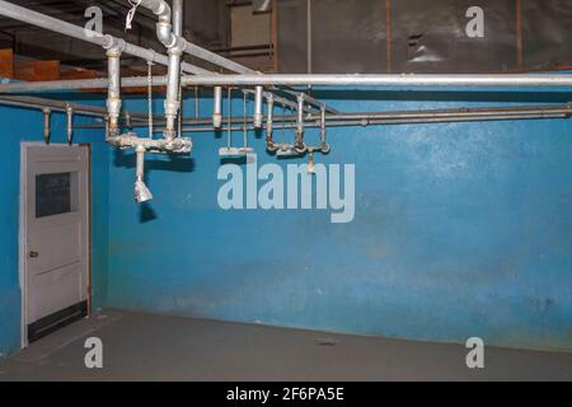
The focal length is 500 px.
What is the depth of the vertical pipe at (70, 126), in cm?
331.0
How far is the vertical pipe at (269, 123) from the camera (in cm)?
309.8
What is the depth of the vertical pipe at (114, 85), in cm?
203.3
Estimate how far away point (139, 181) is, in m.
2.062
